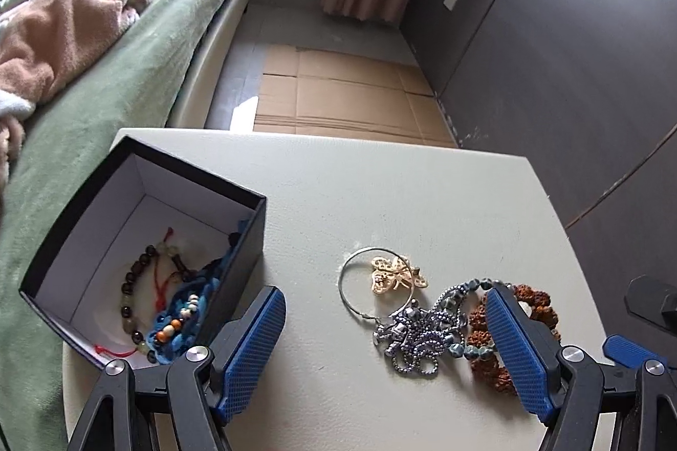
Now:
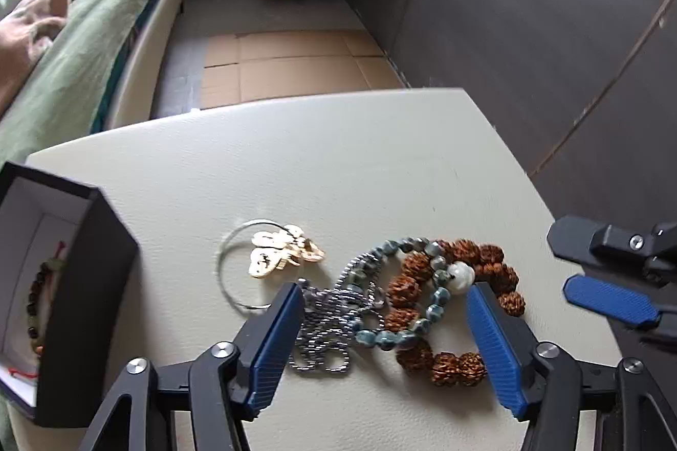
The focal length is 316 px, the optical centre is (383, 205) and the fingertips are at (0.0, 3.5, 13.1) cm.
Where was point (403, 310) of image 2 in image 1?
[483, 332]
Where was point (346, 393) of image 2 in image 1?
[432, 392]
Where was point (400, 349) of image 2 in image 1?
[481, 360]
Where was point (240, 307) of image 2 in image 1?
[357, 316]
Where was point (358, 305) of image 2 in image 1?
[450, 324]
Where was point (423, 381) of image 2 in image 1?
[486, 387]
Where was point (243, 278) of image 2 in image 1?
[360, 292]
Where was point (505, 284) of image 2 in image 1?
[550, 322]
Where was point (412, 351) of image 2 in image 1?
[488, 362]
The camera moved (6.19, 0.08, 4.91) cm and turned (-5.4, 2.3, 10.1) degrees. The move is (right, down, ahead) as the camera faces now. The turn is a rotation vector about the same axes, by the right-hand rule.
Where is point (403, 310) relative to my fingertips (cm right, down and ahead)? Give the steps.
Match in image 1: (483, 332)
Lens distortion: too large to triangulate
Estimated depth ≈ 15.8 cm
Right of the camera ≈ 1.1 cm
Down from the camera ≈ 5.5 cm
Offset = (right, down, depth) − fingertips = (1.1, 5.5, 15.8) − (0.0, 3.5, 13.1) = (1.1, 2.0, 2.7) cm
Would closing now pinch that exact spot? no
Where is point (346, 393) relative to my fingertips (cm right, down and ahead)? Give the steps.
Match in image 1: (432, 392)
Lens distortion: too large to triangulate
Estimated depth ≈ 13.8 cm
Right of the camera ≈ -1.9 cm
Down from the camera ≈ 9.5 cm
Offset = (right, down, depth) − fingertips = (-1.9, 9.5, 13.8) − (0.0, 3.5, 13.1) = (-1.9, 6.0, 0.7) cm
Would closing now pinch that exact spot? no
